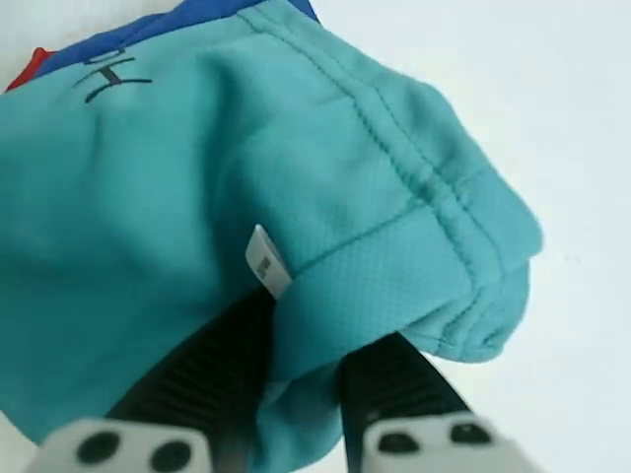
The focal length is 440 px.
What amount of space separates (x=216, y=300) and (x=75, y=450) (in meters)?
0.065

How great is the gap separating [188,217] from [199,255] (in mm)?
12

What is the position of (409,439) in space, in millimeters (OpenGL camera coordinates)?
(14, -35, -76)

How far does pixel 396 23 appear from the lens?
0.243 meters

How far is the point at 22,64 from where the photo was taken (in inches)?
8.28

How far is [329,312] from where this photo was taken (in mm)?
101

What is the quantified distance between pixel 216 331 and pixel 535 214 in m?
0.211

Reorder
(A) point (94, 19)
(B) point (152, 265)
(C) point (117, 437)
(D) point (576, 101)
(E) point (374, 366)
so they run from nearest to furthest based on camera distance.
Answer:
(C) point (117, 437)
(E) point (374, 366)
(B) point (152, 265)
(A) point (94, 19)
(D) point (576, 101)

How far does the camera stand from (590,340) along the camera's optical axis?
0.260 meters

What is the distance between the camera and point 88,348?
0.133 m

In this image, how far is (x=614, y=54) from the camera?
0.266 metres

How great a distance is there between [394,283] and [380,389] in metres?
0.023

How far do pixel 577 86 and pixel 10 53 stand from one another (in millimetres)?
301

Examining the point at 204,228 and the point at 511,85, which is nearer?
the point at 204,228

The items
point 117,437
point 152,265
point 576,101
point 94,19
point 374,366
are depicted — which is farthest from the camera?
point 576,101

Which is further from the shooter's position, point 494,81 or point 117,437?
point 494,81

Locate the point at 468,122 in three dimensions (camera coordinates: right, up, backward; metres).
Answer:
(0.080, 0.064, -0.249)

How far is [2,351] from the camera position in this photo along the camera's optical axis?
133 millimetres

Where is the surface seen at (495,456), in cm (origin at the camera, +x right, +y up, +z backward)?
(2.7, -3.5, -7.2)

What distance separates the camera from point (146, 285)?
0.424 feet

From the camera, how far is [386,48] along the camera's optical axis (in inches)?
9.51

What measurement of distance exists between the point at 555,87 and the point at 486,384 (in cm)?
17.5

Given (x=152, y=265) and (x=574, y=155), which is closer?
(x=152, y=265)
